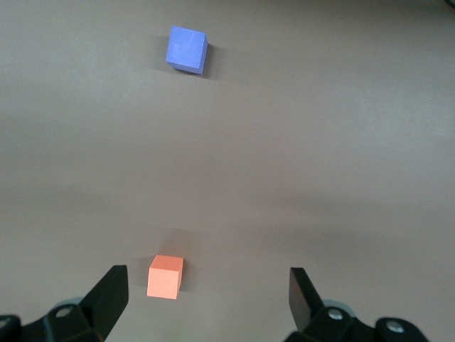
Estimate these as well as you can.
**Question:** How far is the blue block displaced sideways from the gripper fingers (mm)? Roughly is fine. Use signs: + is left.
**Answer:** +59

**Question:** Find how much the blue block is above or below the end effector axis, per the wrist camera. [mm] Roughly is fine. Use signs: + is up.
**Answer:** +237

**Question:** How far must the jaws travel forward to reach the level of the blue block (mm)? Roughly is fine.
**Answer:** 343

